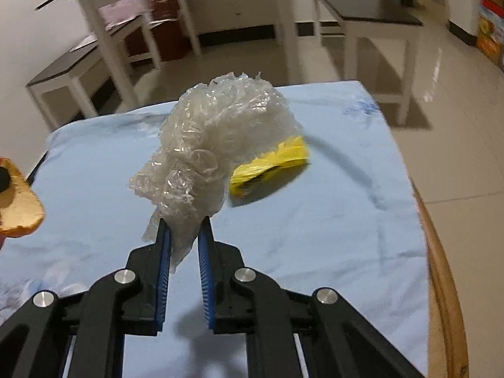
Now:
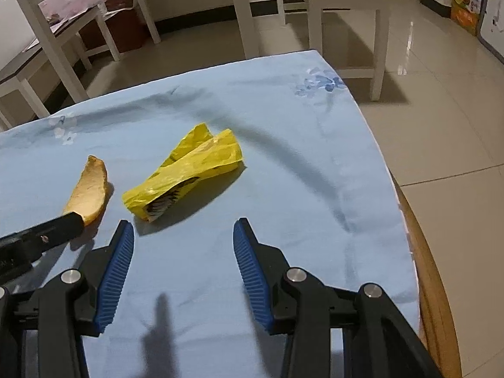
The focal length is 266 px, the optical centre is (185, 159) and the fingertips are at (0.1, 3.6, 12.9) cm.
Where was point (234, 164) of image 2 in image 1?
[302, 160]
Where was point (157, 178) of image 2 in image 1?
[248, 164]
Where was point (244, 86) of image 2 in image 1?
[301, 105]
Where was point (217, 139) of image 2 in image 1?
[287, 141]
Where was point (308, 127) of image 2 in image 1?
[351, 139]
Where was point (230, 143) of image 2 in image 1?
[300, 145]
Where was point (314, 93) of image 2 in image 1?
[357, 115]
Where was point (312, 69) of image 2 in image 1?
[355, 96]
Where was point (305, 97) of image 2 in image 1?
[350, 117]
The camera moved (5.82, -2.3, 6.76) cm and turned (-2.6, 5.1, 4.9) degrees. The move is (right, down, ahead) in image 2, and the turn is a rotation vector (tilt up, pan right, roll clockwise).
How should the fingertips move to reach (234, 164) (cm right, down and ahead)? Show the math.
Same point in image 1: (302, 160)
Lens distortion: too large to triangulate
Depth by eye ~ 18.9 cm
Right of the camera = (x - centre x) * depth / focal length = (234 - 185) * 18.9 / 266 = 3.5 cm
Down from the camera = (y - centre y) * depth / focal length = (164 - 159) * 18.9 / 266 = 0.4 cm
From the fingertips = (right, down, depth) - fingertips = (3.5, 0.4, 18.9) - (0.1, 3.6, 12.9) = (3.4, -3.2, 6.0) cm
Between the fingers? no
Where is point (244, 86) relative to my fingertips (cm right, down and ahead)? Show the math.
Same point in image 1: (301, 105)
Lens distortion: too large to triangulate
Depth by eye ~ 24.7 cm
Right of the camera ~ 5.7 cm
Down from the camera ~ -7.0 cm
From the fingertips = (right, down, depth) - fingertips = (5.7, -7.0, 24.7) - (0.1, 3.6, 12.9) = (5.6, -10.6, 11.8) cm
Between the fingers? no
